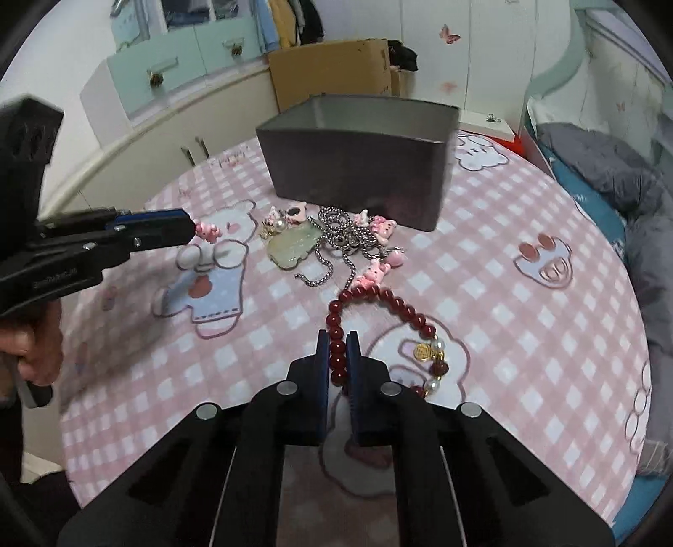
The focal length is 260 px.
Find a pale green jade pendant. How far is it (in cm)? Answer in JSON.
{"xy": [293, 248], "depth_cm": 16.8}
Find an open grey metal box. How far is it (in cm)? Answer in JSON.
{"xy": [358, 168], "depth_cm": 16.1}
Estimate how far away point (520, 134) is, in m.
1.111
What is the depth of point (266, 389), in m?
0.076
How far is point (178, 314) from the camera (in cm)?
15.6
